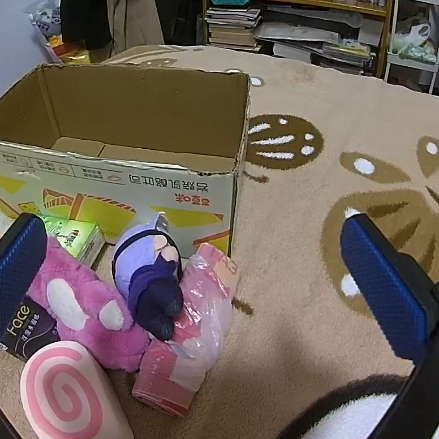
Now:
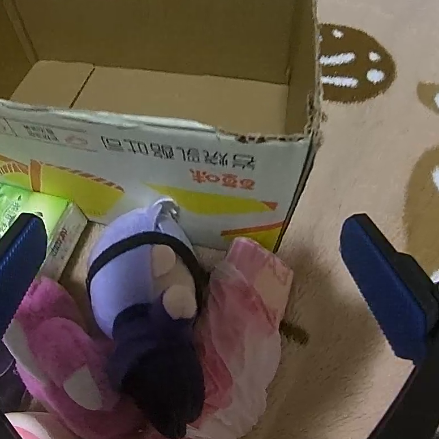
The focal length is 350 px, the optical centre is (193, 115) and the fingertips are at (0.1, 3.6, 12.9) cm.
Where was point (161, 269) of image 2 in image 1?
[159, 246]
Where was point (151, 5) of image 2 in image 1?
[148, 103]
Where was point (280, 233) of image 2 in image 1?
[230, 241]
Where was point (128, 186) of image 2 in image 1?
[138, 208]
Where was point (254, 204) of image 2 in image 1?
[210, 216]
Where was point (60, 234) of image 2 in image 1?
[89, 245]
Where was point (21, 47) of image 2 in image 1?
[50, 125]
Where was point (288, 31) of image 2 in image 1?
[237, 122]
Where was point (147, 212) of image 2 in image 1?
[150, 223]
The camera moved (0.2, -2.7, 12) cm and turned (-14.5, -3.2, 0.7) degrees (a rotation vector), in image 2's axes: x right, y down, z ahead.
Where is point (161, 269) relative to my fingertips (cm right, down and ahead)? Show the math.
In image 1: (159, 246)
Lens distortion: large, but it has little effect on this depth
With the camera's turn undone = (159, 246) rotated by (14.5, 3.2, -0.7) degrees = (181, 152)
Disparity in y = 152 − 269 = -117 px
Pixels from centre = 152 − 115 = 37 px
Depth = (focal length × move down − pixels from centre × move ahead) ÷ disparity = (350 × (-2.7) − 37 × 12) ÷ (-117) = (-945 − 444) ÷ (-117) = -1389 ÷ (-117) = 11.9 cm
Right of the camera ≈ -1.2 cm
Down from the camera ≈ 5.6 cm
From the fingertips = (right, down, depth) − fingertips = (-1.2, 5.6, 11.9) − (0.1, 3.6, 12.9) = (-1.3, 2.0, -1.0) cm
Between the fingers? maybe
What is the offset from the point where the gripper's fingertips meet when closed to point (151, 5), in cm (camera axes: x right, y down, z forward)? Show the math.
In image 1: (148, 103)
Lens distortion: small
With the camera's turn undone = (148, 103) rotated by (14.5, 3.2, -0.7) degrees = (166, 12)
Disparity in x = 166 − 151 = 15 px
Pixels from centre = 166 − 193 = -27 px
Depth = (focal length × move right − pixels from centre × move ahead) ÷ disparity = (350 × 0.2 − (-27) × 12) ÷ 15 = (70 − (-324)) ÷ 15 = 394 ÷ 15 = 26.3 cm
Right of the camera ≈ -3.3 cm
Down from the camera ≈ -8.6 cm
From the fingertips = (right, down, depth) − fingertips = (-3.3, -8.6, 26.3) − (0.1, 3.6, 12.9) = (-3.4, -12.2, 13.4) cm
Between the fingers? no
